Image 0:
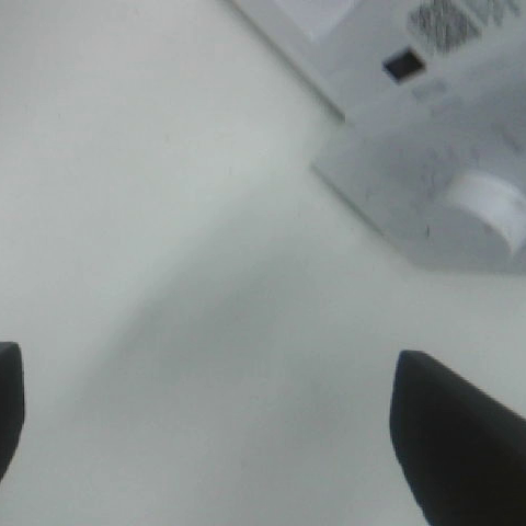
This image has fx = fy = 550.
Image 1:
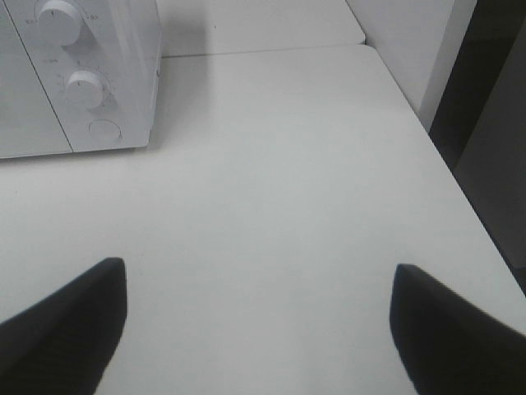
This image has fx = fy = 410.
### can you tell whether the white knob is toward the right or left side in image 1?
left

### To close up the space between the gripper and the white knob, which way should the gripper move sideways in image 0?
right

